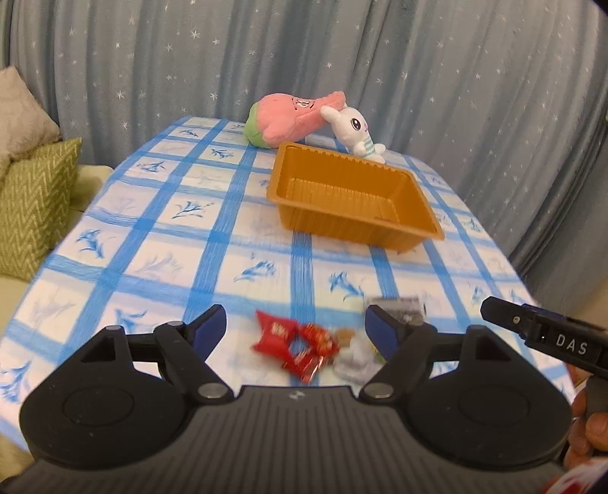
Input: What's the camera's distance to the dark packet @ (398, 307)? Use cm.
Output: About 31.4 cm
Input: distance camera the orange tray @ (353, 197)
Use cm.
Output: About 53.5 cm
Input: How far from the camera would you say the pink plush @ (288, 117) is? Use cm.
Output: About 58.3 cm
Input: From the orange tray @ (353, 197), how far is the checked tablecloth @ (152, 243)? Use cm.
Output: About 36.7 cm
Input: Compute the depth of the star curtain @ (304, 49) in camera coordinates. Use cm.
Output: About 75.1 cm
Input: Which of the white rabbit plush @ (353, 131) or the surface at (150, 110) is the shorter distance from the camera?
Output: The white rabbit plush @ (353, 131)
